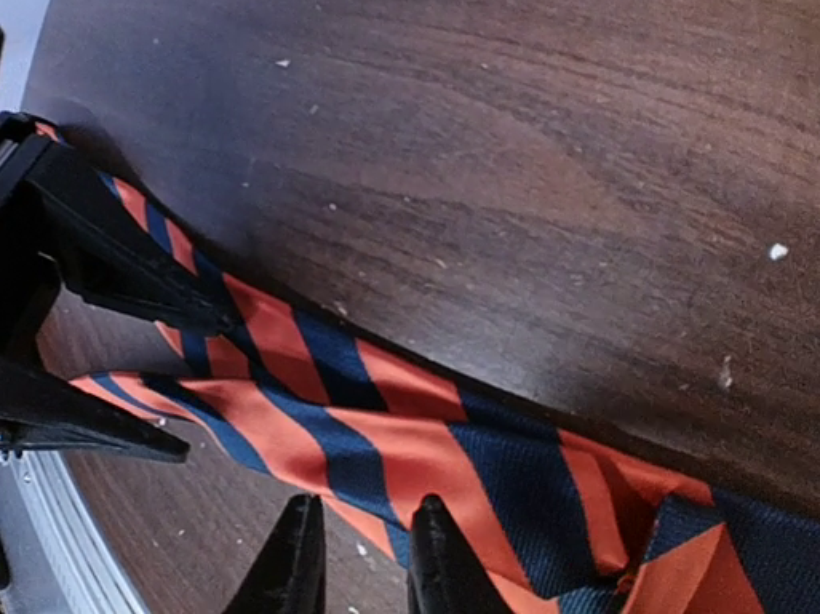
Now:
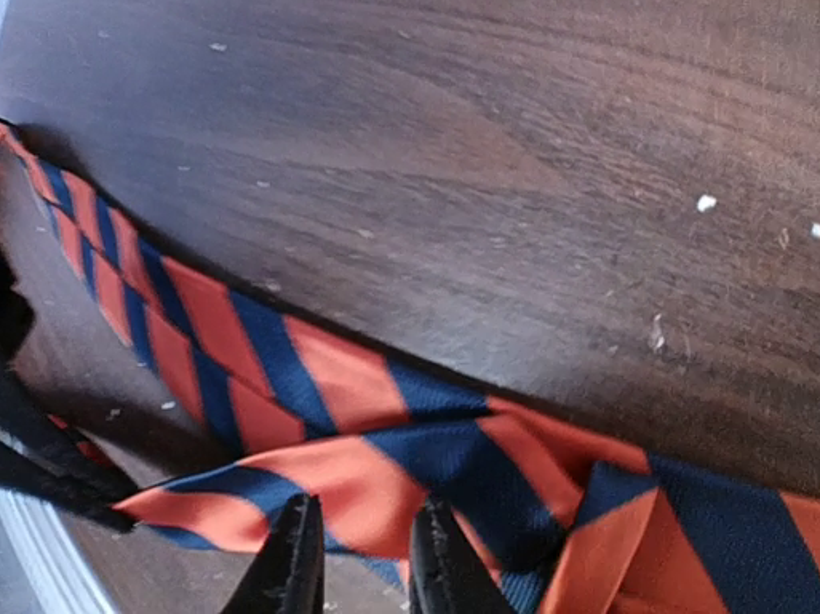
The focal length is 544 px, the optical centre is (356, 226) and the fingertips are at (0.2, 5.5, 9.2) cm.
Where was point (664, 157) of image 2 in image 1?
[741, 205]
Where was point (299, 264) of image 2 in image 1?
[371, 289]
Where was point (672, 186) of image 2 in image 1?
[747, 234]
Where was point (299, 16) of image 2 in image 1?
[372, 39]
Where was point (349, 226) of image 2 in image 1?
[425, 254]
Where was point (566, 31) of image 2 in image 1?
[649, 73]
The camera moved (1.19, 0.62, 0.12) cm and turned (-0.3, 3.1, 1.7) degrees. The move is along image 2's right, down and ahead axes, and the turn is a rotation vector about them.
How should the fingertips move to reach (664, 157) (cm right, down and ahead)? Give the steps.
Same point in image 1: (741, 205)
Lens distortion: too large to triangulate
Estimated depth ≈ 8.8 cm
Right of the camera ≈ 5.6 cm
Down from the camera ≈ -1.3 cm
Offset = (right, down, depth) - fingertips = (5.6, -1.3, 8.8) - (0.2, 5.5, 9.2) = (5.4, -6.8, -0.4) cm
Between the fingers? no
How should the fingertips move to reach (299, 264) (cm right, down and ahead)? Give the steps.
Same point in image 1: (371, 289)
Lens distortion: small
With the camera's turn undone = (371, 289) rotated by (0.3, -3.1, -1.7) degrees = (343, 286)
Disparity in x = 343 - 299 = 44 px
Pixels from centre = 343 - 356 = -13 px
Depth = (focal length * move right - pixels from centre * move ahead) / disparity = (544 * 1.19 - (-13) * 0.12) / 44 = (647.36 - (-1.56)) / 44 = 648.92 / 44 = 14.7 cm
Right of the camera = (x - centre x) * depth / focal length = (299 - 356) * 14.7 / 544 = -1.5 cm
Down from the camera = (y - centre y) * depth / focal length = (264 - 226) * 14.7 / 544 = 1.0 cm
Offset = (right, down, depth) - fingertips = (-1.5, 1.0, 14.7) - (0.2, 5.5, 9.2) = (-1.7, -4.5, 5.5) cm
Between the fingers? no
